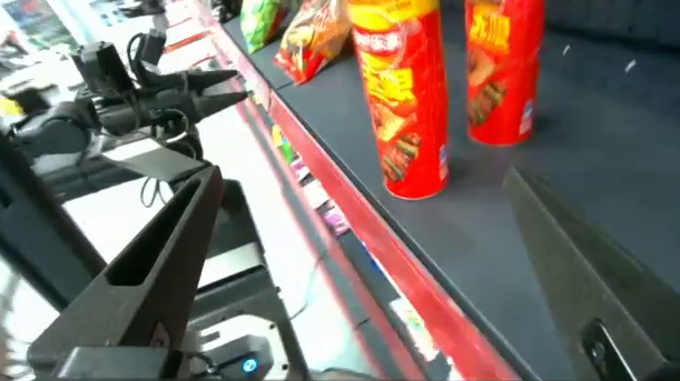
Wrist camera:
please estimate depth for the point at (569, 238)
That's 89 mm.

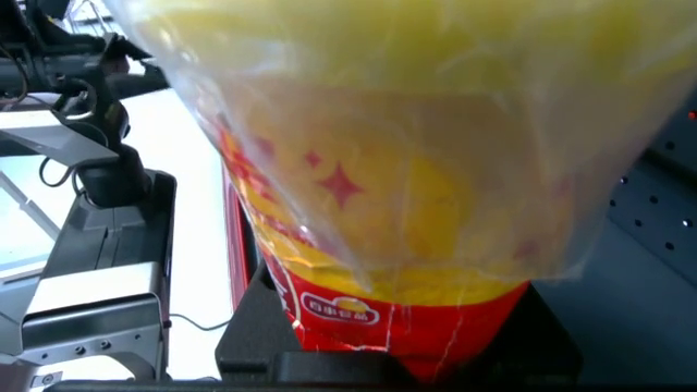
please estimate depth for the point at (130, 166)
That's 514 mm.

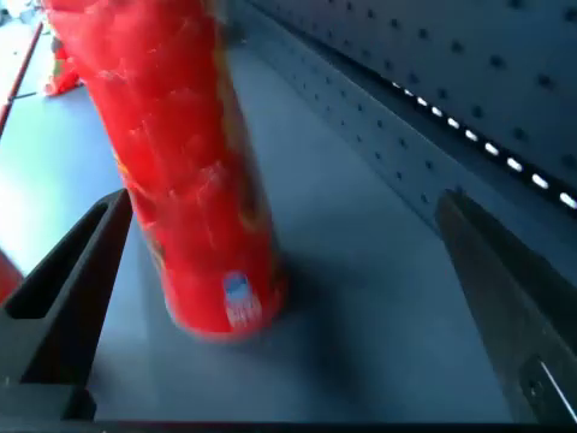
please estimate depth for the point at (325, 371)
That's 180 mm.

